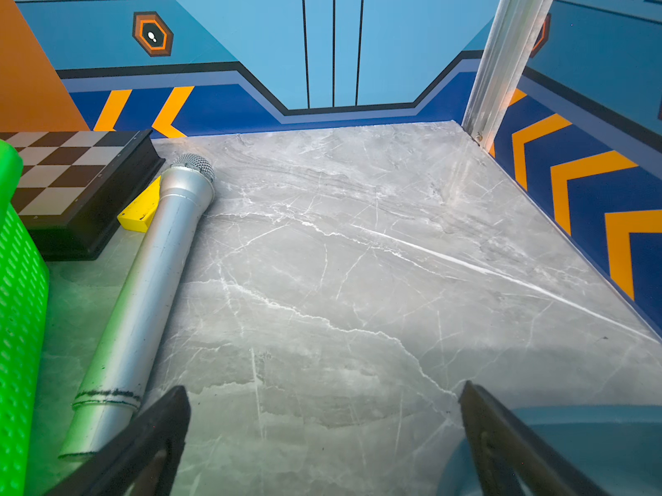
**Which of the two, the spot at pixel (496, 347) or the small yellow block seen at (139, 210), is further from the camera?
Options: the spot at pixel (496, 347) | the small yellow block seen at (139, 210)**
the small yellow block seen at (139, 210)

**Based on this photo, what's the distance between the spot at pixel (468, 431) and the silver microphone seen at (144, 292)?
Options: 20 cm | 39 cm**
20 cm

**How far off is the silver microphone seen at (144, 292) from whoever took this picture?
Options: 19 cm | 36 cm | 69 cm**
19 cm

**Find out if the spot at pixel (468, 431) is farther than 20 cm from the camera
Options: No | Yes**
No

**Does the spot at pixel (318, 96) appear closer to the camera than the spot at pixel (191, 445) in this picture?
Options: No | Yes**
No

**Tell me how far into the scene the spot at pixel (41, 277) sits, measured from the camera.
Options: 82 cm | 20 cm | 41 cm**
20 cm

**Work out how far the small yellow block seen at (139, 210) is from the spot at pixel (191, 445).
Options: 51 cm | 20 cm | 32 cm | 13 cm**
20 cm

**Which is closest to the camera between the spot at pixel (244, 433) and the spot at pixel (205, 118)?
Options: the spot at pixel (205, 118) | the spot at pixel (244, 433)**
the spot at pixel (244, 433)

